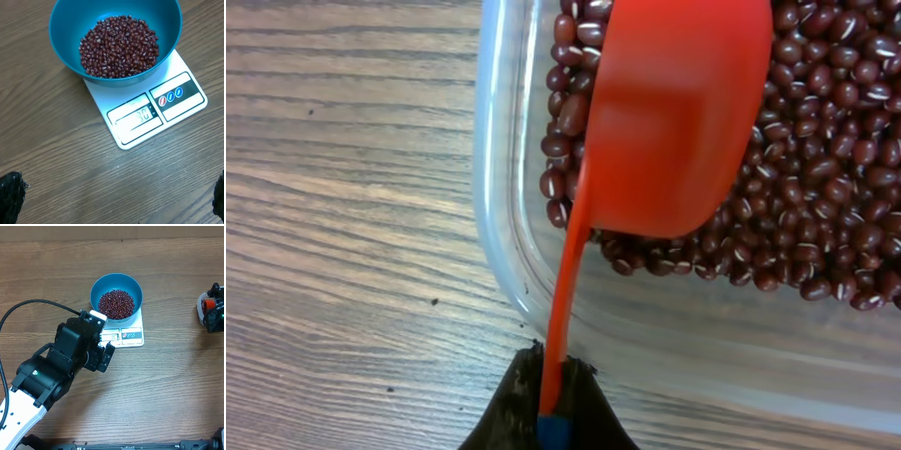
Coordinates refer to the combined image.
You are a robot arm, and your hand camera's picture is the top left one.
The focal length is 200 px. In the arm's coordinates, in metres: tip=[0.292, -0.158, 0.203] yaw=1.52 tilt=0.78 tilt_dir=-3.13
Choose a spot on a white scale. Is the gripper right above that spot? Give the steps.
White scale: pixel (150, 109)
Going straight down, the gripper lands at: (130, 180)
Gap right in the picture ≈ 0.030 m
Gap up in the picture ≈ 0.102 m
Picture right, in the arm's axes = (cos(yaw), sin(yaw)) = (cos(1.52), sin(1.52)) = (0.051, 0.999)
Picture up, in the arm's axes = (-sin(yaw), cos(yaw)) = (-0.999, 0.051)
Move = gap right × picture right + gap up × picture up = 0.030 × (0.051, 0.999) + 0.102 × (-0.999, 0.051) = (-0.100, 0.035) m
Goal = tip + move = (0.292, -0.158) + (-0.100, 0.035) = (0.192, -0.123) m
Distance to move = √((-0.100)² + 0.035²) = 0.106 m
Lined up (within 0.02 m)? 0.106 ≥ 0.02, so no
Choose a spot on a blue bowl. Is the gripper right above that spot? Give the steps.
Blue bowl: pixel (116, 37)
Going straight down, the gripper lands at: (130, 180)
Gap right in the picture ≈ -0.018 m
Gap up in the picture ≈ 0.205 m
Picture right, in the arm's axes = (cos(yaw), sin(yaw)) = (cos(1.52), sin(1.52)) = (0.051, 0.999)
Picture up, in the arm's axes = (-sin(yaw), cos(yaw)) = (-0.999, 0.051)
Move = gap right × picture right + gap up × picture up = -0.018 × (0.051, 0.999) + 0.205 × (-0.999, 0.051) = (-0.206, -0.008) m
Goal = tip + move = (0.292, -0.158) + (-0.206, -0.008) = (0.086, -0.166) m
Distance to move = √((-0.206)² + (-0.008)²) = 0.206 m
Lined up (within 0.02 m)? 0.206 ≥ 0.02, so no
